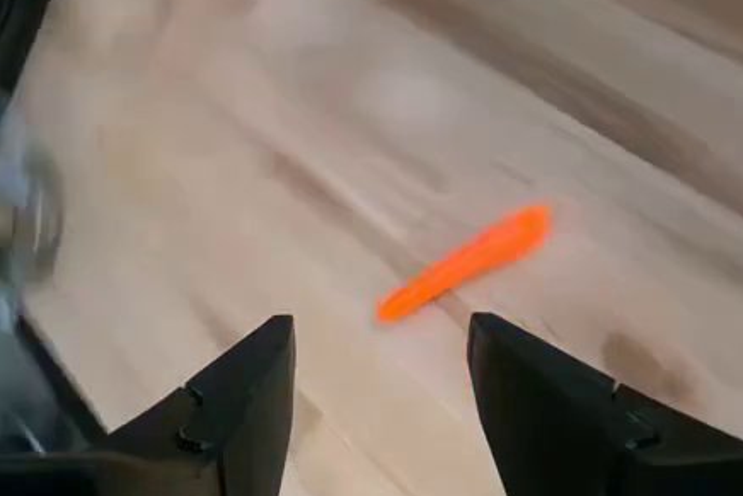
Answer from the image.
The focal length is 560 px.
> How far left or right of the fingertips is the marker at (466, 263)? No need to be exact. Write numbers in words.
forty-eight millimetres right
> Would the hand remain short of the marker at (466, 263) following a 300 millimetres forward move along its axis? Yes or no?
no
